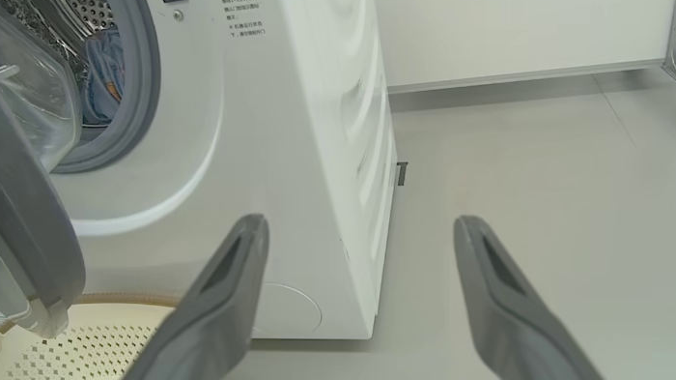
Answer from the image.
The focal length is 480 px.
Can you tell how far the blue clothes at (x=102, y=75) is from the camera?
approximately 22.4 inches
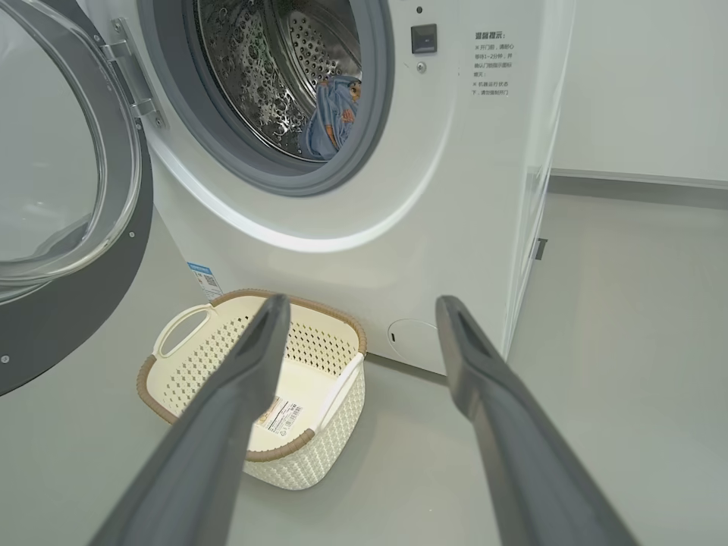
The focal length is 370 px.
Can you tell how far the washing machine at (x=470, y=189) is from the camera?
approximately 14.9 inches
